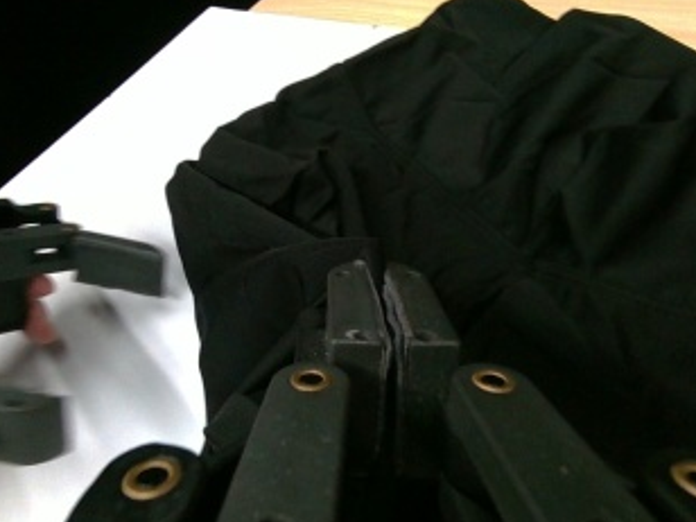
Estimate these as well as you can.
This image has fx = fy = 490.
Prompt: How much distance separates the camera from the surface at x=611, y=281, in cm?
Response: 15.4 cm

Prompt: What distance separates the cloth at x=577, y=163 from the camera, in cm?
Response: 18.0 cm

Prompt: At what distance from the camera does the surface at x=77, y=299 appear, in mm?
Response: 258 mm

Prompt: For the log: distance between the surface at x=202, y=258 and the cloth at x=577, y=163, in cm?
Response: 14.5 cm

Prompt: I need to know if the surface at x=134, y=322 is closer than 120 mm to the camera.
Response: No

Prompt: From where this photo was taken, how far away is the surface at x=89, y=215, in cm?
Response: 30.5 cm

